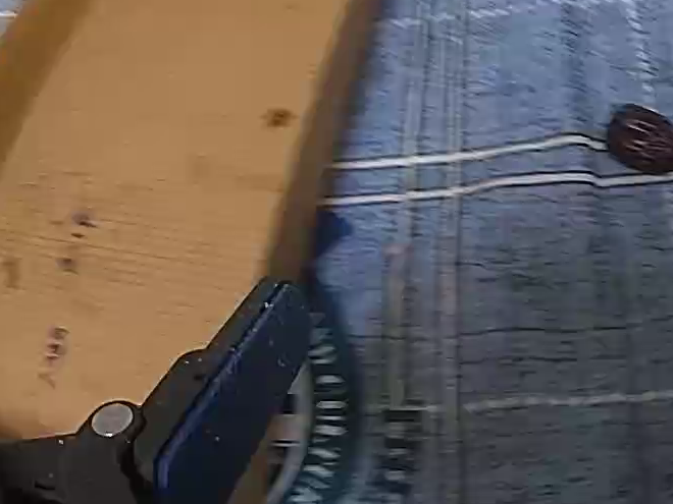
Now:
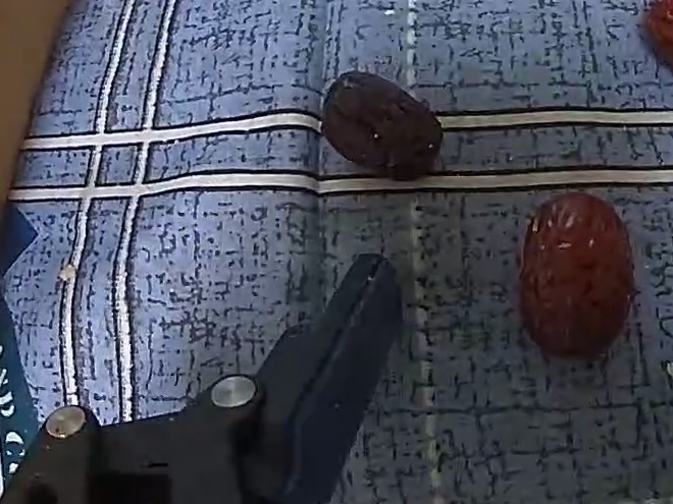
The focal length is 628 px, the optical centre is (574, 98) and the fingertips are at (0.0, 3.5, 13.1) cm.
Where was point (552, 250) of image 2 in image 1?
out of view
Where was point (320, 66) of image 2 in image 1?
[588, 107]
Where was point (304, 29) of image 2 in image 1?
[572, 83]
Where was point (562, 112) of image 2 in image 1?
out of view
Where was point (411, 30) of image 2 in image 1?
[647, 83]
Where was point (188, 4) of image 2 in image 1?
[472, 69]
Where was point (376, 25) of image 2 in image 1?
[622, 81]
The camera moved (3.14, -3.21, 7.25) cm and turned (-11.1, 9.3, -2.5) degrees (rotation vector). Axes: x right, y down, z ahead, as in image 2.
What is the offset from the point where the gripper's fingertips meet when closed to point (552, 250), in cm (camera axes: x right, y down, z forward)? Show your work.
Same point in image 1: out of view, so can't triangulate
Depth by eye ≈ 11.5 cm
Right of the camera = (x − centre x) × depth / focal length = (552 − 574) × 11.5 / 628 = -0.4 cm
Down from the camera = (y − centre y) × depth / focal length = (250 − 98) × 11.5 / 628 = 2.8 cm
From the fingertips = (right, down, depth) − fingertips = (-0.4, 2.8, 11.5) − (0.0, 3.5, 13.1) = (-0.4, -0.7, -1.6) cm
If I closed now, would that point be between the fingertips? maybe
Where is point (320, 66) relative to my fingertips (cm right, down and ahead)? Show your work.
Same point in image 1: (588, 107)
Lens distortion: too large to triangulate
Depth by eye ≈ 14.3 cm
Right of the camera ≈ -6.1 cm
Down from the camera ≈ -0.8 cm
From the fingertips = (right, down, depth) − fingertips = (-6.1, -0.8, 14.3) − (0.0, 3.5, 13.1) = (-6.1, -4.3, 1.2) cm
If I closed now, would that point be between the fingertips? no
